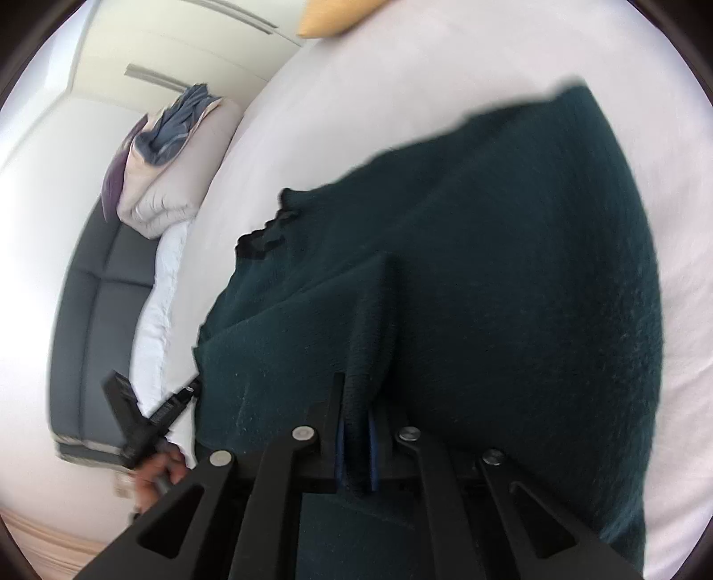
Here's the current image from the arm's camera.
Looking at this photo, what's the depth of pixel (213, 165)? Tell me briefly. 93.7 centimetres.
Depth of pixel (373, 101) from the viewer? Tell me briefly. Approximately 19.0 centimetres.
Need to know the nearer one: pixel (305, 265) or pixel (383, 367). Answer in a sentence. Pixel (383, 367) is closer to the camera.
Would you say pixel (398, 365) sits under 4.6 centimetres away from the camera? No.
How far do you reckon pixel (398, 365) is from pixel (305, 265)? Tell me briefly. approx 11.0 centimetres
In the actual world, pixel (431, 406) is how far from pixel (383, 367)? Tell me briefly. About 2.5 centimetres.
